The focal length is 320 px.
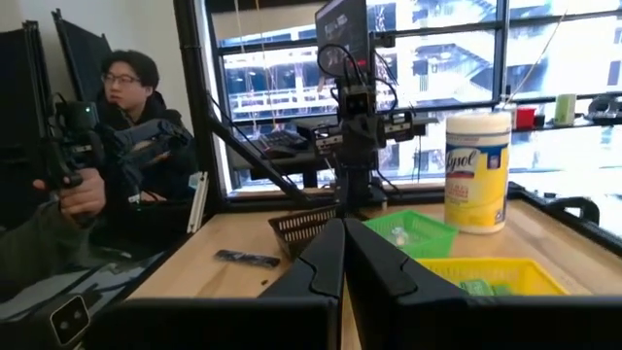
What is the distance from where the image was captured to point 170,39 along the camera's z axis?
9.810 ft

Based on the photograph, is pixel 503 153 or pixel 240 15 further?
pixel 240 15

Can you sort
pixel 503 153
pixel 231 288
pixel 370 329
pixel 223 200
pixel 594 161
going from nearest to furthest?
pixel 370 329 < pixel 231 288 < pixel 503 153 < pixel 223 200 < pixel 594 161

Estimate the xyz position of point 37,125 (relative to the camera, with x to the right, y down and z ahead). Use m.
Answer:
(-1.964, -0.349, 2.195)

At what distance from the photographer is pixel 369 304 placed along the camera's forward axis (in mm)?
74

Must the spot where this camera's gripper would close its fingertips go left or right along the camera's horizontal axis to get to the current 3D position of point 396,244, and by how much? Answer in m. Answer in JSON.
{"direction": "right", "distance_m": 0.090}

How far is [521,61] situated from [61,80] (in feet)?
13.67

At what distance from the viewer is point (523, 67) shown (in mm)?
3269

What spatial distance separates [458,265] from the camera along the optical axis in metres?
0.37

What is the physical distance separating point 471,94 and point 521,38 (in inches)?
27.82

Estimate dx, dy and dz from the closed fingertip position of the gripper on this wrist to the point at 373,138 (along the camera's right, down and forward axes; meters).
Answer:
(0.082, -0.079, 0.410)

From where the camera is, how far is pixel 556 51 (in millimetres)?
3194

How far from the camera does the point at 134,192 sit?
81.0 cm

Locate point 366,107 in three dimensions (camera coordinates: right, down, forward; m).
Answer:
(0.089, -0.122, 0.566)

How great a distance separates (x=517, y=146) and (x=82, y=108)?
12.082 ft

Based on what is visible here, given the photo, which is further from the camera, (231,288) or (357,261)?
(231,288)

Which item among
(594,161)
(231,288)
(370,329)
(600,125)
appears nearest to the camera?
(370,329)

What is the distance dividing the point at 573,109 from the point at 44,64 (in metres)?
3.68

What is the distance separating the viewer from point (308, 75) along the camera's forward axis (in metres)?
3.41

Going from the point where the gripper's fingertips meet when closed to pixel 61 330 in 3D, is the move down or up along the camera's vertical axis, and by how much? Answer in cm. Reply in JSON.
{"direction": "down", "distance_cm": 15.4}

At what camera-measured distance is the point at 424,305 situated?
0.154 feet

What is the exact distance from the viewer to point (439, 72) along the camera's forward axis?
11.148 ft

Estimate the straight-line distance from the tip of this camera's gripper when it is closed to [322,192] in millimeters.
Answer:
704

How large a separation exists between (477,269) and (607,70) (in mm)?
4083

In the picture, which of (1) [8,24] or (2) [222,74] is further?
(2) [222,74]

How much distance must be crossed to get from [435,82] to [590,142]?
1.65m

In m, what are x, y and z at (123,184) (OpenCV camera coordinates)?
(-0.483, 0.021, 0.784)
